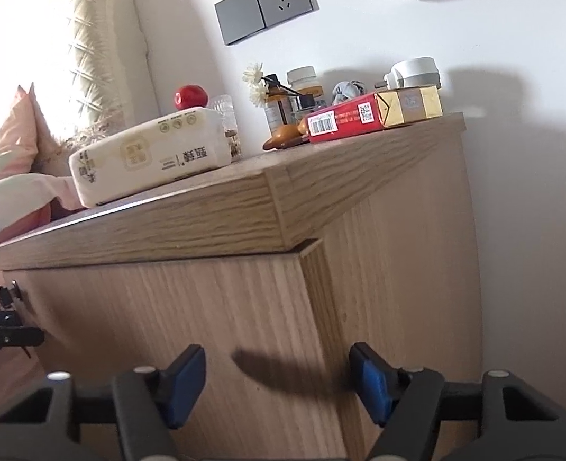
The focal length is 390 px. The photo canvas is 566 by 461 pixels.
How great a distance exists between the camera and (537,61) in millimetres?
407

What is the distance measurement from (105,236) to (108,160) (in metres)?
0.173

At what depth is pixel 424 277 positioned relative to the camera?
24.7 cm

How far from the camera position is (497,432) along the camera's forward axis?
57 millimetres

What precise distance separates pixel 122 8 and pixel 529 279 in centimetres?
88.1

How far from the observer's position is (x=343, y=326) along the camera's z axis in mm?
143

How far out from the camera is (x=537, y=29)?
1.278ft

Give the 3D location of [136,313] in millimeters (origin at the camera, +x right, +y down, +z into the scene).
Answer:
(-77, 43, 192)

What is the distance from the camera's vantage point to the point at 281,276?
129 mm

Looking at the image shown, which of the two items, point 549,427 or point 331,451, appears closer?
point 549,427

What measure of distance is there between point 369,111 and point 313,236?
0.118 meters

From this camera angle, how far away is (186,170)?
0.321 m

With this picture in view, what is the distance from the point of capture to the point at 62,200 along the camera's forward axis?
54.4cm

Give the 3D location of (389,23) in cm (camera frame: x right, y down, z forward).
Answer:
(15.1, -29.7, 49.3)

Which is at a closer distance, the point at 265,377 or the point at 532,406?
the point at 532,406

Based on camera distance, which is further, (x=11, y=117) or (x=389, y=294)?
(x=11, y=117)

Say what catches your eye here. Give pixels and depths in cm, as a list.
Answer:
- white wall (549, 227): 46.5 cm

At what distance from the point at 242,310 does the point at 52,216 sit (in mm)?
560
